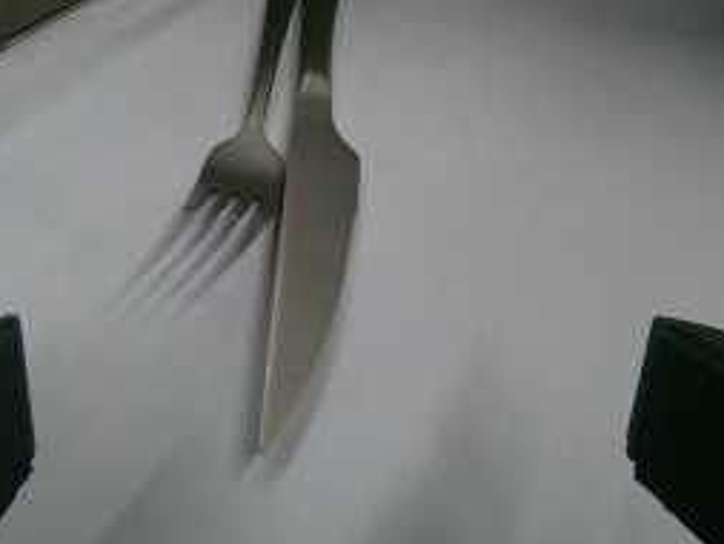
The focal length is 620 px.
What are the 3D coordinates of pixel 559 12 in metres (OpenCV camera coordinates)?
(0.081, -0.108, 0.278)

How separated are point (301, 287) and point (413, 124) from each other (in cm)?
8.5

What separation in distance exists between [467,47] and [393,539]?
188 millimetres

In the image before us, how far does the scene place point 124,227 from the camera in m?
0.156

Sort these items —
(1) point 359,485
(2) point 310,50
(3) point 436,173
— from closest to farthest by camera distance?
(1) point 359,485, (3) point 436,173, (2) point 310,50

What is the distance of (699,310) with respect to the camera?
18.2 centimetres

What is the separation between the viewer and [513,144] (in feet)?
0.696

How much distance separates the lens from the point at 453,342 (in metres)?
0.156

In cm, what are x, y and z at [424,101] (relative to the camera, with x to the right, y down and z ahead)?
(2.0, -5.8, 21.8)

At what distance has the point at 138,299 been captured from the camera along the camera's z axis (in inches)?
5.64

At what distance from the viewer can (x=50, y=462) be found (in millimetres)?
115

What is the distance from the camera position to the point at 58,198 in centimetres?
15.7

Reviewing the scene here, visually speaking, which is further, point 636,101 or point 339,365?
point 636,101

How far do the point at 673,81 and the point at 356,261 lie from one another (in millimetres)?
167

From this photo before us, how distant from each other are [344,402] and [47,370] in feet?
0.216

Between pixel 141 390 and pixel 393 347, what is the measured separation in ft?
0.196

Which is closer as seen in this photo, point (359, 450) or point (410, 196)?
point (359, 450)

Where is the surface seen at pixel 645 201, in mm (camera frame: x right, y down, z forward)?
(87, -21, 207)

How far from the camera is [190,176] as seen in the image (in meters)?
0.173

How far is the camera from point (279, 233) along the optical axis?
16.3cm

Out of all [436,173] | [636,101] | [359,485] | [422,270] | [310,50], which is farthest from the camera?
[636,101]

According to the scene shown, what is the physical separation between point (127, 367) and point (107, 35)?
0.434 feet

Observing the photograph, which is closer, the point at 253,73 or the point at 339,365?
the point at 339,365
